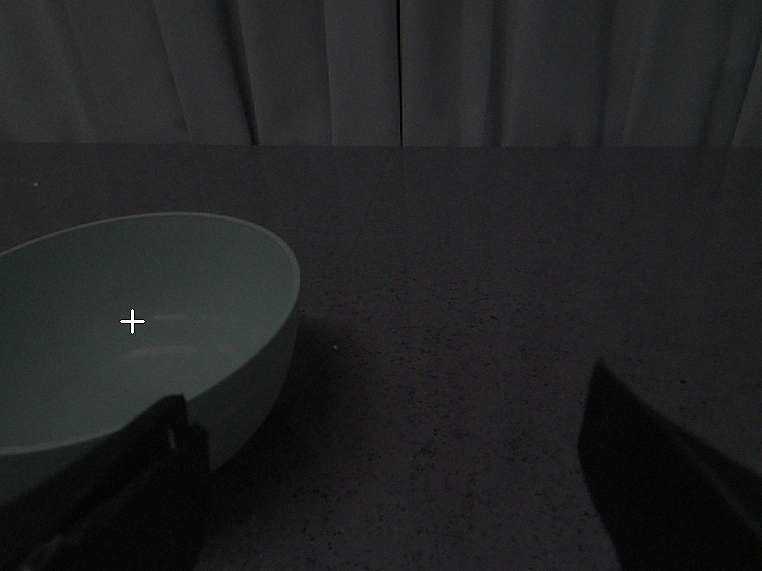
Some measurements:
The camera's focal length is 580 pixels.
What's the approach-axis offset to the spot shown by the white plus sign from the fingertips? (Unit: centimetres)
25.4 centimeters

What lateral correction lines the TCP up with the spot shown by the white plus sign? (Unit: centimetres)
left by 16.7 centimeters

